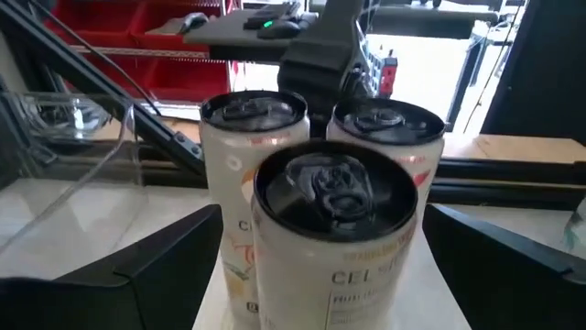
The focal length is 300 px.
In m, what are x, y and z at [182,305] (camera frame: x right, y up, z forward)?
(-0.031, -0.037, 0.078)

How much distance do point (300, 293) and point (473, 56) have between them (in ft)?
9.00

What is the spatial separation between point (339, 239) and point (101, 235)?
0.25 meters

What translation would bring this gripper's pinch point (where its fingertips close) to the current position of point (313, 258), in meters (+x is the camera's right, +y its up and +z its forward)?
(-0.006, -0.009, -0.021)

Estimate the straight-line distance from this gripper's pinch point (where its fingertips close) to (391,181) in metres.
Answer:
0.03

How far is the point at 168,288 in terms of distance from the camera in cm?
7.1

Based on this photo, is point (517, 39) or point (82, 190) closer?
point (82, 190)

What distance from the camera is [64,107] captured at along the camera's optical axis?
341mm

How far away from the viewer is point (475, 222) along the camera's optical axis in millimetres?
86

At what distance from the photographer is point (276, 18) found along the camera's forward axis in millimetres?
829

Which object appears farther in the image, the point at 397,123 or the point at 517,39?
the point at 517,39

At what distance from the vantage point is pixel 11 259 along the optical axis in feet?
0.54

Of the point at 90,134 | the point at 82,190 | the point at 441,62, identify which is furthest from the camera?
the point at 441,62

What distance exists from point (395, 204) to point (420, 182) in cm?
4.9

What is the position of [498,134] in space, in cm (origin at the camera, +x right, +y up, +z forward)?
(38.6, 6.0, 56.4)

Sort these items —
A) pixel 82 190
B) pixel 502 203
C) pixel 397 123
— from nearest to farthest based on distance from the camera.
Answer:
pixel 397 123 < pixel 82 190 < pixel 502 203

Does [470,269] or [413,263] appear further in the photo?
[413,263]

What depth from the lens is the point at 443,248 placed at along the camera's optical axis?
0.09m

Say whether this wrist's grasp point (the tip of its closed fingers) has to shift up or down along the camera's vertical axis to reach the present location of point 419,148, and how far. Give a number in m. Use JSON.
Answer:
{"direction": "up", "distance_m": 0.026}

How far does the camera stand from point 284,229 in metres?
0.09

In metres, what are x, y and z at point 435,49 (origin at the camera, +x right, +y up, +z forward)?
(1.215, 1.033, 2.601)

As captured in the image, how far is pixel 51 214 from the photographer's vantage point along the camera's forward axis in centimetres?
18.8

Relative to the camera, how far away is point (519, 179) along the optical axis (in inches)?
14.12

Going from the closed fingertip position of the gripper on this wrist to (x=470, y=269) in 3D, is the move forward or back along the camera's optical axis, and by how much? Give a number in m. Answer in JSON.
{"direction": "back", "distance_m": 0.027}

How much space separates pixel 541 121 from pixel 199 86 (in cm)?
188.9

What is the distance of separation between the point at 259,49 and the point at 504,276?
78.9 centimetres

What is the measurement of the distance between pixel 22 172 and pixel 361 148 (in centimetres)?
40.6
